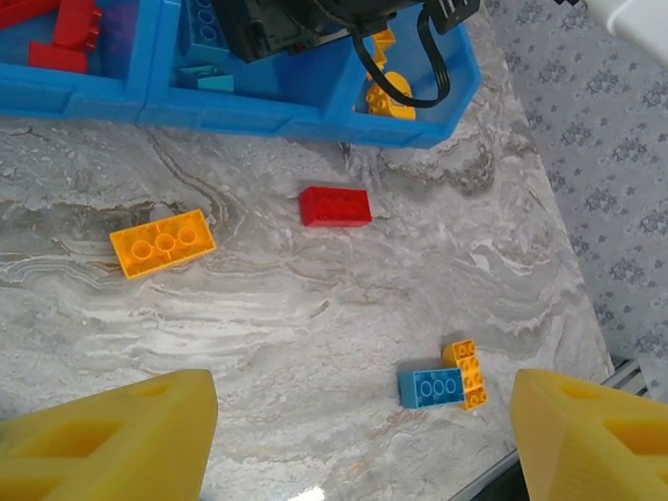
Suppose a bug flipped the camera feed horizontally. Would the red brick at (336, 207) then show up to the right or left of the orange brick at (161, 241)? left
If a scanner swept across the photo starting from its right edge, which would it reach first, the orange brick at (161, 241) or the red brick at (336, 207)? the red brick
